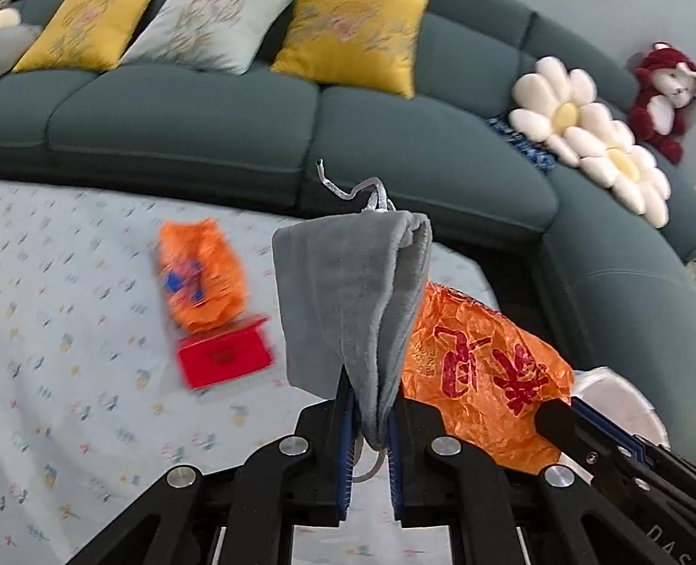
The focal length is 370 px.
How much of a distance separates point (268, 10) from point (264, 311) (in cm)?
100.6

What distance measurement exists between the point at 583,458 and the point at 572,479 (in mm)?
70

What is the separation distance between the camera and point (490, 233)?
0.931 metres

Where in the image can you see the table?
[40, 369]

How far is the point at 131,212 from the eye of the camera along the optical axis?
415 millimetres

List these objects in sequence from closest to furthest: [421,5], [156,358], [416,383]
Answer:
[416,383] → [156,358] → [421,5]

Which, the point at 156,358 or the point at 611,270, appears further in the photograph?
the point at 611,270

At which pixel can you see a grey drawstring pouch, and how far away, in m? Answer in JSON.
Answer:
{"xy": [351, 304], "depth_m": 0.106}

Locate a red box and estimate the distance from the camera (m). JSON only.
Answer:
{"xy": [225, 361], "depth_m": 0.327}

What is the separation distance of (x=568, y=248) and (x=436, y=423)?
0.922m

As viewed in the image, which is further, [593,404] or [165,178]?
[165,178]

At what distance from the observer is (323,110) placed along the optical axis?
2.818ft

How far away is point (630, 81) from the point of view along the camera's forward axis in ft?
3.768

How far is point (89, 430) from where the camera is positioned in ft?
0.794

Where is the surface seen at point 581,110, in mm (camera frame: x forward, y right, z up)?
(1124, 914, 684)

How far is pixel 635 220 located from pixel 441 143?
0.745 metres

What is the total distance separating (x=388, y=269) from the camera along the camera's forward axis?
105 millimetres

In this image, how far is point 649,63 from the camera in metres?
1.077

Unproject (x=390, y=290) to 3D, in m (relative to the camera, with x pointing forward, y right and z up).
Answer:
(0.105, 0.012, -0.002)

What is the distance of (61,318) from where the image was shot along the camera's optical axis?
29.6cm
